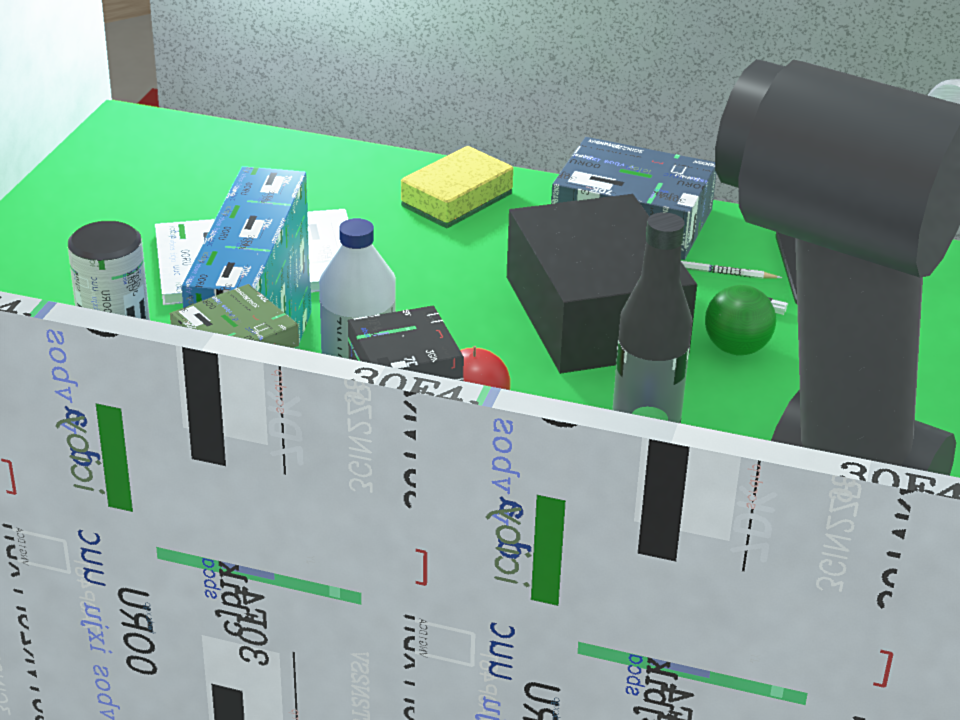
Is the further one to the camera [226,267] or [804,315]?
[226,267]

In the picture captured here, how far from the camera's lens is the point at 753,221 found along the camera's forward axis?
1074 mm

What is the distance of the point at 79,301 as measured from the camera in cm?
160.7

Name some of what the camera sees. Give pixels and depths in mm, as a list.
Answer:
- box [580, 274]: 1640 mm
- pencil [728, 270]: 1793 mm

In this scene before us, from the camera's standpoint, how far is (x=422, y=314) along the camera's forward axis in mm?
1342

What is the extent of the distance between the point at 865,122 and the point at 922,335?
74.4 cm

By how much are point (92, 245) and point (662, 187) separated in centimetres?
59.1

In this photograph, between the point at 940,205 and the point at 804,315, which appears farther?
the point at 804,315

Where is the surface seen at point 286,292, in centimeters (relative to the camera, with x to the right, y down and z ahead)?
(-17.4, -6.1, 159.6)

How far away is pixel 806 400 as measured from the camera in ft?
3.993

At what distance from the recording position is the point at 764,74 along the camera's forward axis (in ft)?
4.533

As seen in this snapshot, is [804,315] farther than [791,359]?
No

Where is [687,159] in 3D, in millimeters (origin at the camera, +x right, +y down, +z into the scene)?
(220, -212, 1874)

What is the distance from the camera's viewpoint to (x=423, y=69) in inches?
83.98

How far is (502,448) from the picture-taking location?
3.490 ft

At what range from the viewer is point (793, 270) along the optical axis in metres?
1.792

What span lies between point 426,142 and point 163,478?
3.591 feet

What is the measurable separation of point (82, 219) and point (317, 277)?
0.932 ft
